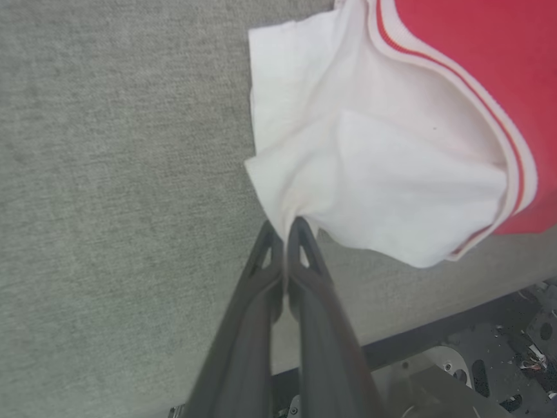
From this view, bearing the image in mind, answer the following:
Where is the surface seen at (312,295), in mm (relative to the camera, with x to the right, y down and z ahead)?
(8, 20, 73)

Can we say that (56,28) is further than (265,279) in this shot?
Yes

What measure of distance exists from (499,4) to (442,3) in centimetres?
3.3

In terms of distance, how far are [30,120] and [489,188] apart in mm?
171

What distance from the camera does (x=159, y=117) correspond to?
12.4cm

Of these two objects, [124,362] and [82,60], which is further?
[124,362]

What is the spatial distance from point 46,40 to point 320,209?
4.55 inches

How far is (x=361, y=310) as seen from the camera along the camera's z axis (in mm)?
165

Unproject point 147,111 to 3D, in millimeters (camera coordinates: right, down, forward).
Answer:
(-49, -37, 123)

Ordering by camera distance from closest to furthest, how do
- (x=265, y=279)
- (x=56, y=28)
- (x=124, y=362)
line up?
(x=265, y=279) < (x=56, y=28) < (x=124, y=362)

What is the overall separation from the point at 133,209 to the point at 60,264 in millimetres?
34

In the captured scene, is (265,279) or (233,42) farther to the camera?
(233,42)

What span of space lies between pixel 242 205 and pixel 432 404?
0.358m

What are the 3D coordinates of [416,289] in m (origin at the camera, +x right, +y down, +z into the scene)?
(0.076, 0.045, 0.171)

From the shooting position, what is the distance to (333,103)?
12.4cm

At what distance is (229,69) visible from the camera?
0.127 meters

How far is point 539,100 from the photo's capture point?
13.2 cm

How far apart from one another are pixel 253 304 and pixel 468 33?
0.151 m

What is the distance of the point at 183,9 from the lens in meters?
0.122

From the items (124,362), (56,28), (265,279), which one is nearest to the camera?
(265,279)

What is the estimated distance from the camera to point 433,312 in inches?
7.19

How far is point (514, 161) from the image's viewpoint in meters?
0.111

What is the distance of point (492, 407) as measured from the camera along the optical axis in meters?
0.306
